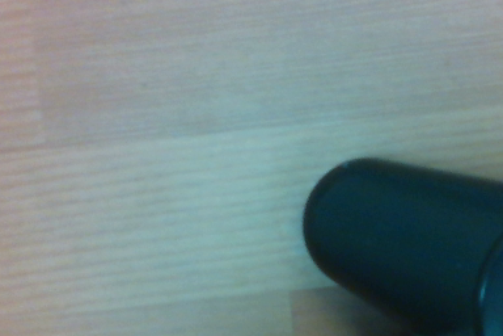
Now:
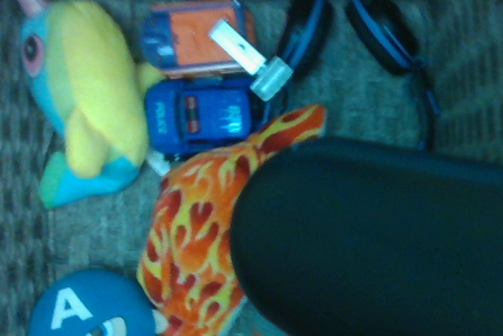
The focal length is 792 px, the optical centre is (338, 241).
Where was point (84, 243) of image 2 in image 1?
out of view
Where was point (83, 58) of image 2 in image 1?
out of view
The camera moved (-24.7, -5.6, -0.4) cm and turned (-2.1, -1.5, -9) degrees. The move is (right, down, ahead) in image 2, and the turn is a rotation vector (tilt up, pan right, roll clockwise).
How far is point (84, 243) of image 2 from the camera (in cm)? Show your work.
In image 1: out of view, so can't triangulate
Depth ≈ 63.0 cm
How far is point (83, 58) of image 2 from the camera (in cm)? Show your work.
In image 1: out of view, so can't triangulate
Depth ≈ 53.9 cm
